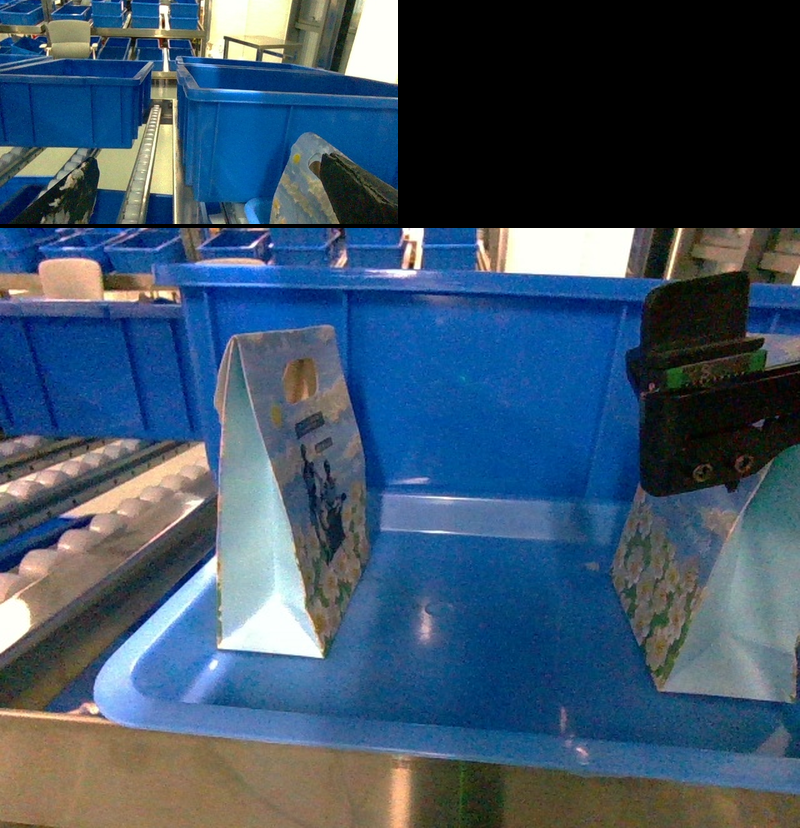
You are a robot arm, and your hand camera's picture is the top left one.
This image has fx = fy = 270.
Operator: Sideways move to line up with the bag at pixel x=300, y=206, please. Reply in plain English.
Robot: That's 4.3 inches right.
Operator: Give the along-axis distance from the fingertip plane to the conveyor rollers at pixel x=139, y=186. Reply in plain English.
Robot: Close to 10.7 inches.
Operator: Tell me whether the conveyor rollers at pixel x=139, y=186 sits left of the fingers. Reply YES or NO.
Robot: YES.
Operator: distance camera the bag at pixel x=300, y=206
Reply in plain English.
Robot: I'd estimate 11.1 inches.
